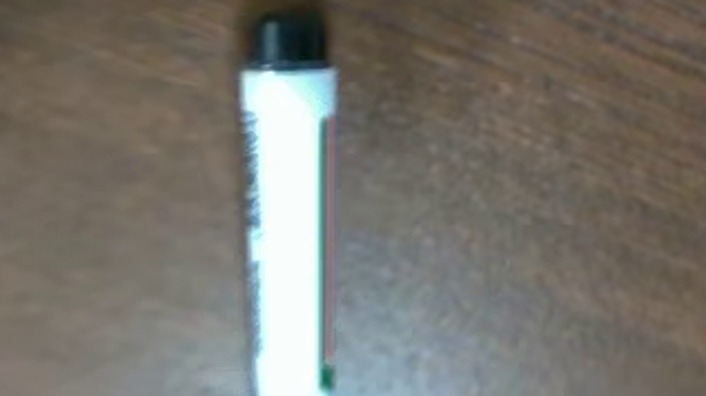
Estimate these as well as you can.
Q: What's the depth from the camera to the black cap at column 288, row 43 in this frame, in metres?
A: I'd say 0.119 metres.
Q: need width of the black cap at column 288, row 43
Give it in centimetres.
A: It measures about 1.2 centimetres.
